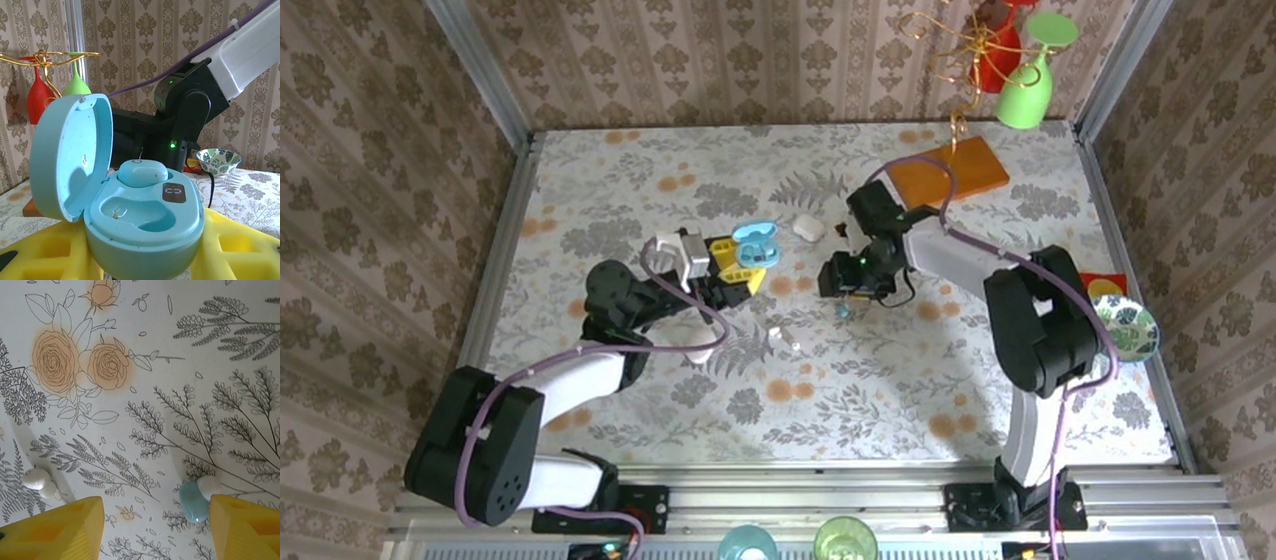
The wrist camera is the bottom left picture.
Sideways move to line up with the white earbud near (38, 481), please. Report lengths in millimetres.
About 86 millimetres to the left, I think.
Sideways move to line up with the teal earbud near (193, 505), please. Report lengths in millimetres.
About 19 millimetres to the right, I think.
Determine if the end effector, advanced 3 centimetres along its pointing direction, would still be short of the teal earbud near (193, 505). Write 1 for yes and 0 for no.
0
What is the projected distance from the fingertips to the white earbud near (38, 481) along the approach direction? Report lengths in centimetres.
6.3 centimetres along the approach axis.
